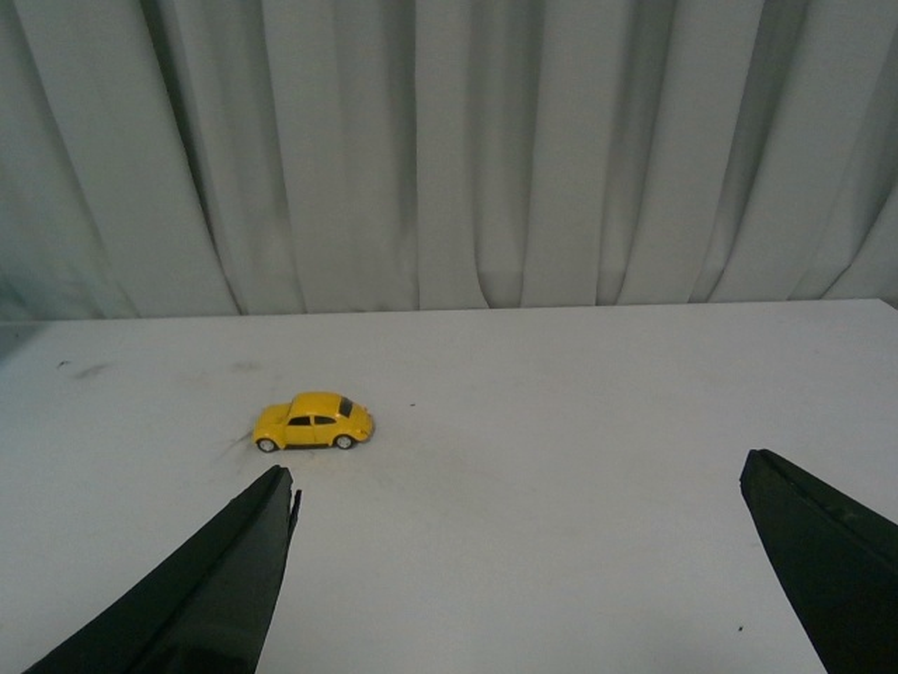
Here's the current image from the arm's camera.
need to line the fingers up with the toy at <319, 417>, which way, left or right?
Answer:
left
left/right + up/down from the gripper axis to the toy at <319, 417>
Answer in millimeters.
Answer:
115 to the left and 210 down
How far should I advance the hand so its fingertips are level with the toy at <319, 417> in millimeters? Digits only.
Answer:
288
